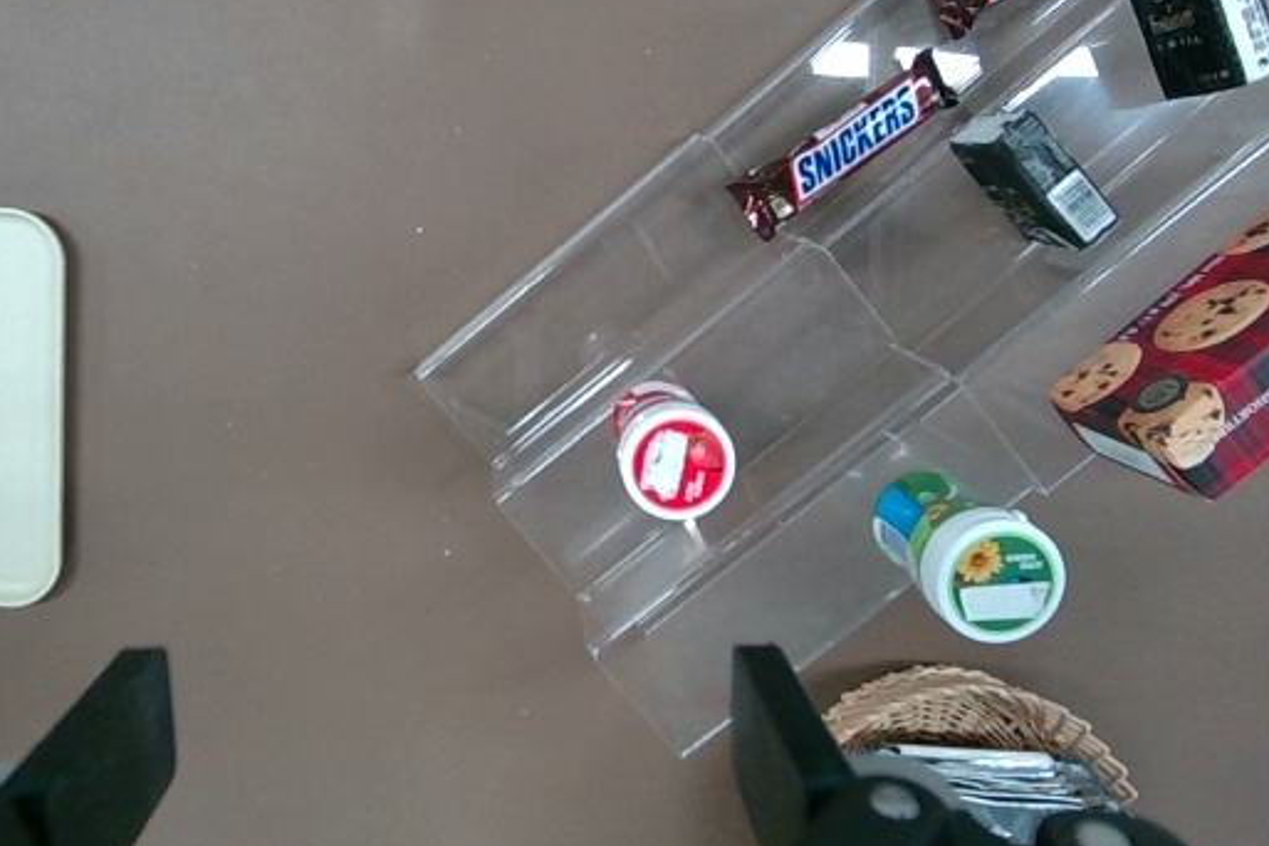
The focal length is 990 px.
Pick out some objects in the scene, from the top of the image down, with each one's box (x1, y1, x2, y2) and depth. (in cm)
chocolate bar: [730, 49, 957, 240], 52.1 cm
chocolate bar: [950, 111, 1118, 250], 48.2 cm
white red-labeled bottle: [613, 381, 737, 522], 41.1 cm
white green-labeled bottle: [873, 470, 1066, 643], 37.3 cm
round wicker basket: [824, 665, 1138, 804], 59.8 cm

